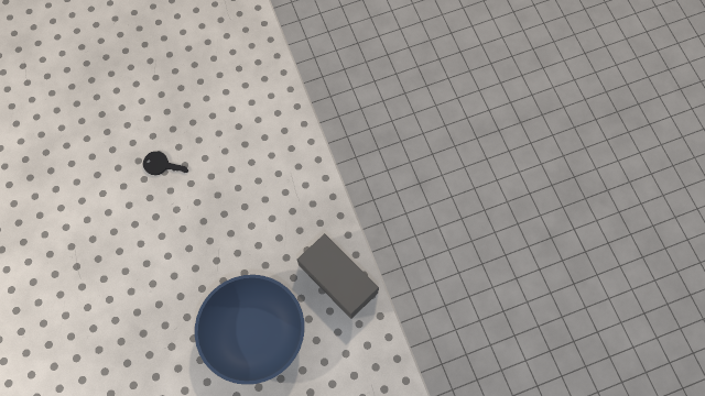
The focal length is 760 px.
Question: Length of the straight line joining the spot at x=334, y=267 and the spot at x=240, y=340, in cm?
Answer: Approximately 11 centimetres

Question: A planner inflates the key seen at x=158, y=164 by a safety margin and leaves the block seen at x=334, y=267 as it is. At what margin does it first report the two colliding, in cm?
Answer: Approximately 15 centimetres

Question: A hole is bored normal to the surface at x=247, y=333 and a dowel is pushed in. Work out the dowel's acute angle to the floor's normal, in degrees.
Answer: Approximately 0 degrees

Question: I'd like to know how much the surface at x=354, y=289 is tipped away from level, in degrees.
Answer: Approximately 0 degrees

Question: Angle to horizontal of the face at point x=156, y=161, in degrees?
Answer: Approximately 0 degrees

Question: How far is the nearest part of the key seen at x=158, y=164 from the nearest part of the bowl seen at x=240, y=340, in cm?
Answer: Approximately 13 centimetres

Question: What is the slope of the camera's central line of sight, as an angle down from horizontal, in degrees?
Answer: Approximately 71 degrees

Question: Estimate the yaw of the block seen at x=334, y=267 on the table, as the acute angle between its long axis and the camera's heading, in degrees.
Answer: Approximately 44 degrees

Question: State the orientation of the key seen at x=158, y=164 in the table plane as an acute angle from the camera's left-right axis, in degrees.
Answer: Approximately 5 degrees

